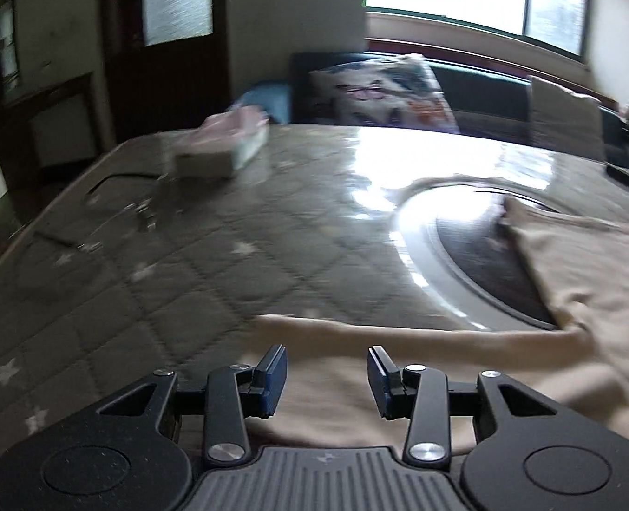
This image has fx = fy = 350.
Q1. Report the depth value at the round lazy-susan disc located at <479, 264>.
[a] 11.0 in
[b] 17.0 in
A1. a

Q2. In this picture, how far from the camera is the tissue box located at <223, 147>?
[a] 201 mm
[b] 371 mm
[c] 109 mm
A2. b

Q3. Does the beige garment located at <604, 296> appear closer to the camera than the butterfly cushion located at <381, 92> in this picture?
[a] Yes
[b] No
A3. a

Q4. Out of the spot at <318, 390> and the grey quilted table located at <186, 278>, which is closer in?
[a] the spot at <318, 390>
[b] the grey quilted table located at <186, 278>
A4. a

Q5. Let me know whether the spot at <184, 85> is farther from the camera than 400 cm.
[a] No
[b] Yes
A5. a

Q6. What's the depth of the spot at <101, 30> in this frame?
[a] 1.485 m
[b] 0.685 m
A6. a

